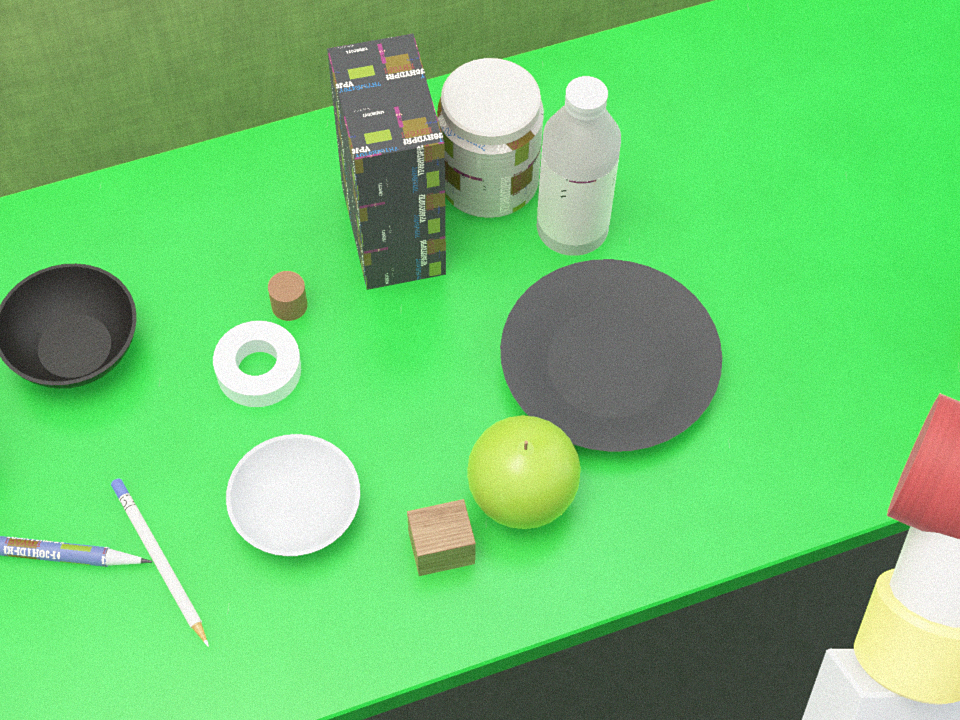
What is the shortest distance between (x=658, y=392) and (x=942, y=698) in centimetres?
43.5

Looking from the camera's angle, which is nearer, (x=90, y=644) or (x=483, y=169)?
(x=90, y=644)

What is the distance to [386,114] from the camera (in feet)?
3.756

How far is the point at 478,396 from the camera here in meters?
1.229

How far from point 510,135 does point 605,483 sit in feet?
0.891

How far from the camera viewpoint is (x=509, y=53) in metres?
1.704

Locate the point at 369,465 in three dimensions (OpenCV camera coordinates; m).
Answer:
(-0.082, 0.078, 1.199)

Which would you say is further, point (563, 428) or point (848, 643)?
point (848, 643)

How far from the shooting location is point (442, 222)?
3.996 feet

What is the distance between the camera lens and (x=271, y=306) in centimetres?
125.8

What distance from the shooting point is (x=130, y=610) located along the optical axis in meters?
1.140

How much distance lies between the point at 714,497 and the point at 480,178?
12.04 inches

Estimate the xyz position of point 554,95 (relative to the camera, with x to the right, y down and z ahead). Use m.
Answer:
(0.063, -0.225, 1.374)

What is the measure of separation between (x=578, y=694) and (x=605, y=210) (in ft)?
2.695

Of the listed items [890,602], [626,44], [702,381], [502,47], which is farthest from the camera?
[502,47]

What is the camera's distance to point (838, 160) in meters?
1.343

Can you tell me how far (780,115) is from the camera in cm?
136.6
